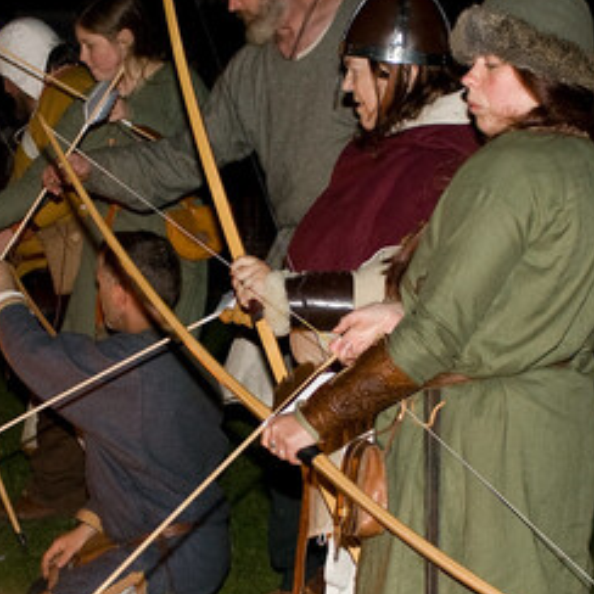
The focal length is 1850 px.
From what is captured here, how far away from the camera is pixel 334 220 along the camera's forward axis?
182 inches

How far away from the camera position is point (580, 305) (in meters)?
3.67

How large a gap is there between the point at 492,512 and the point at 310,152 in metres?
1.93

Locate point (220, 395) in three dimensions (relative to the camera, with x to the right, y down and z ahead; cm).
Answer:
(-25, 32, 593)

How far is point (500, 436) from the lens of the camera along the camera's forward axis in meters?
3.69

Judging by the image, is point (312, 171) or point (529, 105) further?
point (312, 171)

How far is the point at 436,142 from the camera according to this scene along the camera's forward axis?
4499mm

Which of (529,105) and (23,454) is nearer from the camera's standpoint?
(529,105)

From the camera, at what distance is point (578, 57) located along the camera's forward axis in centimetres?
375

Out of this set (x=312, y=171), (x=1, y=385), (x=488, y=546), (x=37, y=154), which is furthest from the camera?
(x=1, y=385)

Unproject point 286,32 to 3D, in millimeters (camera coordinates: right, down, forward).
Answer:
(-32, -771, 5445)

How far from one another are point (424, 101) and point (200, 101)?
5.55 feet

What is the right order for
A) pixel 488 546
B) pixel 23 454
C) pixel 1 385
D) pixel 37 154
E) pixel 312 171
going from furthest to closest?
pixel 1 385
pixel 23 454
pixel 37 154
pixel 312 171
pixel 488 546

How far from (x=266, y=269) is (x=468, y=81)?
0.86 meters

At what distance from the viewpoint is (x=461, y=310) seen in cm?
357

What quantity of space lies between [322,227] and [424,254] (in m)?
0.89

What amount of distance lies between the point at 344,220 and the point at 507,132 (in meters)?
0.95

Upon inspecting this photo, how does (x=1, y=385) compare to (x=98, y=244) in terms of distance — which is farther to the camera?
(x=1, y=385)

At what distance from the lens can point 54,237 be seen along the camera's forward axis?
22.8 ft

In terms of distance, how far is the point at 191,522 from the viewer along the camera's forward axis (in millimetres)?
5639

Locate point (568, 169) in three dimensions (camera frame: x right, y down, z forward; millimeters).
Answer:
(527, -248, 3619)

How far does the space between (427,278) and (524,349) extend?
0.78 ft

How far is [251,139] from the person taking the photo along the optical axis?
219 inches
